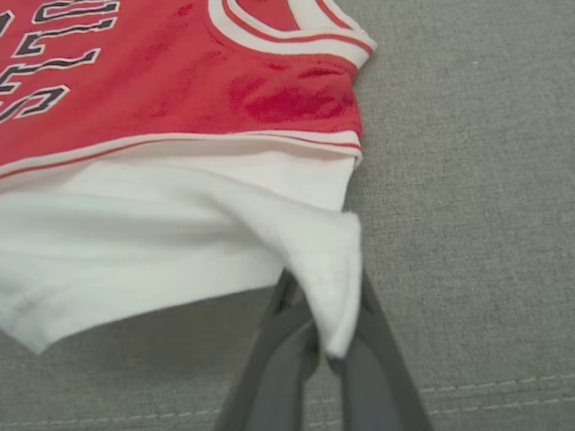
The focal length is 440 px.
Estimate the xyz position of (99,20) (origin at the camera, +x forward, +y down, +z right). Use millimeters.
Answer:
(249, -110, -106)

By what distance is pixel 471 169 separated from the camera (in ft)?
0.551

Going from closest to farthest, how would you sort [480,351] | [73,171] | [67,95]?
[480,351], [73,171], [67,95]

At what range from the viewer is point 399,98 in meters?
0.191

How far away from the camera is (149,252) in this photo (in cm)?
15.1

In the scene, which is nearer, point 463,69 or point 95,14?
point 463,69

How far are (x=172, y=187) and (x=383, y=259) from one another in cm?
7.9

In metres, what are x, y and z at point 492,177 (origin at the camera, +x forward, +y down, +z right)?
(0.165, -0.014, 0.079)

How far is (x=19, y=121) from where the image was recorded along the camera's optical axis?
8.05 inches

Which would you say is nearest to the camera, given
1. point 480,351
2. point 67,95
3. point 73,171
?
point 480,351

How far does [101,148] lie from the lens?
17.4 cm

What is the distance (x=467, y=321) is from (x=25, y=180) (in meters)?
0.168

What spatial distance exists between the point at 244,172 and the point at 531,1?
173 mm

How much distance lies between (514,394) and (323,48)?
161 millimetres

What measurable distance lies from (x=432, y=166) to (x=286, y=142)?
0.193 feet

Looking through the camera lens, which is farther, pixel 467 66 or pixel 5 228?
pixel 467 66

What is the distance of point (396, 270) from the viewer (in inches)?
6.11

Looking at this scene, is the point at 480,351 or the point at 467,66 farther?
the point at 467,66

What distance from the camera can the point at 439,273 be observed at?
5.98 inches

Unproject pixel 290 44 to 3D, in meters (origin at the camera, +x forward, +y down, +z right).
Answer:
(0.206, -0.081, 0.001)

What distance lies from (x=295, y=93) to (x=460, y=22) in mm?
96

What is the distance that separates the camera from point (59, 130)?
19.5 centimetres

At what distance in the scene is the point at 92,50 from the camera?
0.231 m
